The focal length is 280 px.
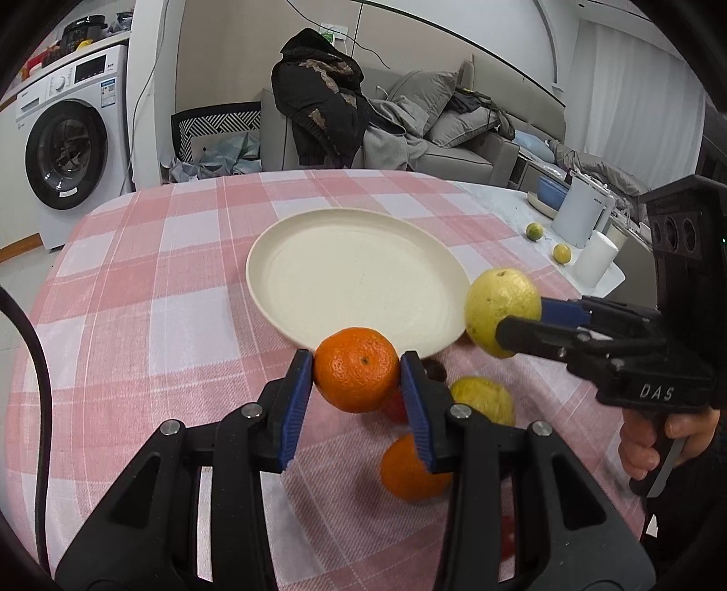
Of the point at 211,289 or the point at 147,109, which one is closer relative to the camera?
the point at 211,289

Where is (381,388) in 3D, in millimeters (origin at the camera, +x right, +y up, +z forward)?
(10, -43, 110)

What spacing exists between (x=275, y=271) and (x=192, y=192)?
238mm

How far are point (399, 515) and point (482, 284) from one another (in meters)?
0.145

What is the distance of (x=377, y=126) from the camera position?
1025 mm

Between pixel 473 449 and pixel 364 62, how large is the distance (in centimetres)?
191.1

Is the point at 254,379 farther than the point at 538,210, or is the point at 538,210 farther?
the point at 538,210

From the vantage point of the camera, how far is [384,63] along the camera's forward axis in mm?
1376

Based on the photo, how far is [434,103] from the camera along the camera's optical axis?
1.199m

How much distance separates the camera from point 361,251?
11.27 inches

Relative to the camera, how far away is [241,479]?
0.166 feet

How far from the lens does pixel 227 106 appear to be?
122.7 centimetres

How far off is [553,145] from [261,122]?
236.3cm

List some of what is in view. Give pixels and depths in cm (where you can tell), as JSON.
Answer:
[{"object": "white jug", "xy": [580, 212], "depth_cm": 65.6}, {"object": "washing machine", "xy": [68, 150]}, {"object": "pink checked cloth", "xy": [150, 318], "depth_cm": 18.1}, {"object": "cream plate", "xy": [355, 277], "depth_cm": 25.6}]

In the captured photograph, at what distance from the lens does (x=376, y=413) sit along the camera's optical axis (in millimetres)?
166

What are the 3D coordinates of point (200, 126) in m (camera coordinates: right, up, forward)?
(-0.888, 0.900, 1.214)

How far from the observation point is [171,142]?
108.4 cm

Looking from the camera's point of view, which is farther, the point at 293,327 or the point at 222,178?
the point at 222,178
